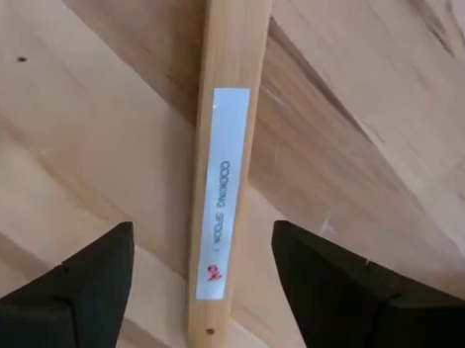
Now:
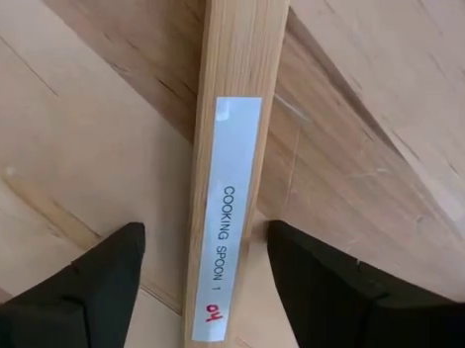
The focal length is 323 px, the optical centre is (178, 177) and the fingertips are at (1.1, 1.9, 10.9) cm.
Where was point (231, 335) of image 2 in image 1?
[229, 292]
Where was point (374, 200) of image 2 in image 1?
[347, 176]
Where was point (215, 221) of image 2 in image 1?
[214, 192]
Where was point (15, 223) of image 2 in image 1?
[48, 199]
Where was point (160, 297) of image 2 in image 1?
[168, 263]
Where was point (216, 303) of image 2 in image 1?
[215, 263]
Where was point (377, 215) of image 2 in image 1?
[351, 188]
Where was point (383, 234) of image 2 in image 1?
[356, 206]
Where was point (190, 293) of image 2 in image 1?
[193, 257]
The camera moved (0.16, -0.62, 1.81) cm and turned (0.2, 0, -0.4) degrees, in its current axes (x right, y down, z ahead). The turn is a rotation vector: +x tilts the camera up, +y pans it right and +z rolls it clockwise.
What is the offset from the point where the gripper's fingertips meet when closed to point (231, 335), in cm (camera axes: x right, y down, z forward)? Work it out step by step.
Same point in image 1: (229, 292)
Lens distortion: small
Corrected for the turn = (229, 292) rotated by (-0.2, 0, 0.4) degrees = (228, 294)
Shift in y = 294 − 335 = -41 px
Pixels from centre = 294 − 177 = 117 px
Depth = (focal length × move down − pixels from centre × move ahead) ÷ shift = (323 × (-0.62) − 117 × 1.81) ÷ (-41) = (-200.26 − 211.77) ÷ (-41) = -412.03 ÷ (-41) = 10.0 cm
Right of the camera = (x − centre x) × depth ÷ focal length = (231 − 178) × 10.0 ÷ 323 = 1.6 cm
Down from the camera = (y − centre y) × depth ÷ focal length = (335 − 177) × 10.0 ÷ 323 = 4.9 cm
From the fingertips = (right, down, depth) − fingertips = (1.6, 4.9, 10.0) − (1.1, 1.9, 10.9) = (0.5, 3.0, -0.9) cm
Between the fingers? no
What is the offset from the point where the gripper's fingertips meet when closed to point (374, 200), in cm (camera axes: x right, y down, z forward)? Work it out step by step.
Same point in image 1: (347, 176)
Lens distortion: small
Corrected for the turn = (347, 176) rotated by (-0.2, 0, 0.4) degrees = (347, 178)
Shift in x = 347 − 374 = -27 px
Pixels from centre = 347 − 178 = 169 px
Depth = (focal length × move right − pixels from centre × move ahead) ÷ shift = (323 × 0.16 − 169 × 1.81) ÷ (-27) = (51.68 − 305.89) ÷ (-27) = -254.21 ÷ (-27) = 9.4 cm
Right of the camera = (x − centre x) × depth ÷ focal length = (374 − 178) × 9.4 ÷ 323 = 5.7 cm
Down from the camera = (y − centre y) × depth ÷ focal length = (200 − 177) × 9.4 ÷ 323 = 0.7 cm
From the fingertips = (right, down, depth) − fingertips = (5.7, 0.7, 9.4) − (1.1, 1.9, 10.9) = (4.6, -1.2, -1.5) cm
Between the fingers? maybe
